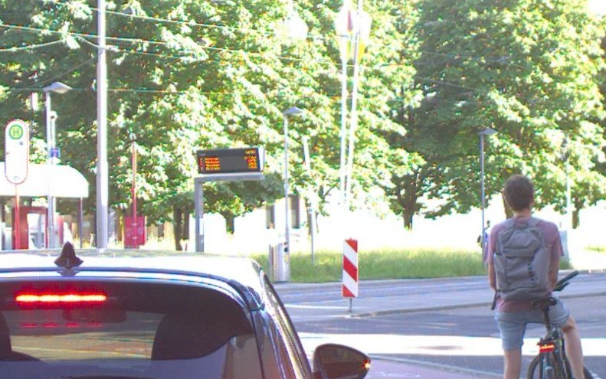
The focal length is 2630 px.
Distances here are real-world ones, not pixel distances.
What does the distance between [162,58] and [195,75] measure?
142 cm

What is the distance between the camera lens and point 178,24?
74.6 meters

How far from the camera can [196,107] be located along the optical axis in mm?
75614

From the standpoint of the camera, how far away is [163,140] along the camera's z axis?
76179 mm

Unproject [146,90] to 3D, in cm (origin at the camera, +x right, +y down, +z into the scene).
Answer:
(-452, -284, 7587)

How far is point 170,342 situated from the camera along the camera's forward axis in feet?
23.8

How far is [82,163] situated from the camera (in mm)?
63081

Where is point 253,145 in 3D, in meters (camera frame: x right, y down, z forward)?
(-1.47, -1.28, 77.16)

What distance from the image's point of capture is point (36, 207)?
63.4m

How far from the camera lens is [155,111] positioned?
77.0 metres

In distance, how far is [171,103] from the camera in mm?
78187

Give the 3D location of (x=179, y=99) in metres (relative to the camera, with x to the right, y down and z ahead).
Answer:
(-3.58, -2.60, 76.02)

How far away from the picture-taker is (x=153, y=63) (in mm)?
77257
